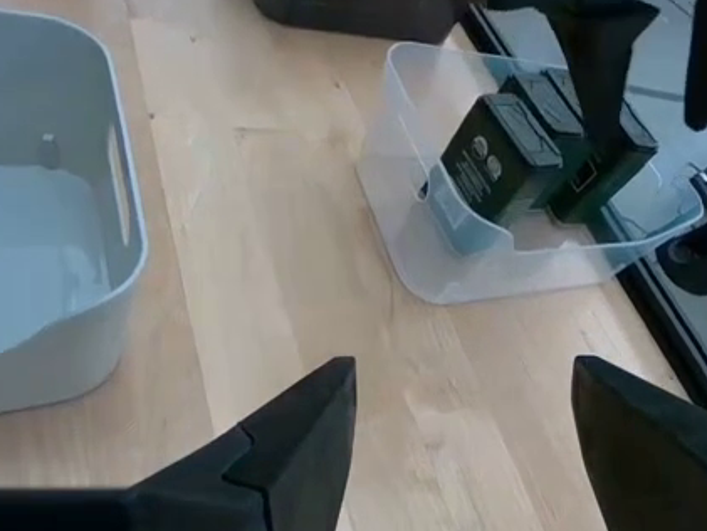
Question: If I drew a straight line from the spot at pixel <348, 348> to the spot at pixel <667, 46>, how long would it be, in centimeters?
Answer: 373.1 cm

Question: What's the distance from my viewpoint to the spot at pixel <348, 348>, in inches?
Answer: 11.1 in

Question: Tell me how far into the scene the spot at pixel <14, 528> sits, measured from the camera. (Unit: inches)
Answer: 1.5 in

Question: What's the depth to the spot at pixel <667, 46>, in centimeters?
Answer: 315.9 cm

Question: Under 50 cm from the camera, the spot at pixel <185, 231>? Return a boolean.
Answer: true

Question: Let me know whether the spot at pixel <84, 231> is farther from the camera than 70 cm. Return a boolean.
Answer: false

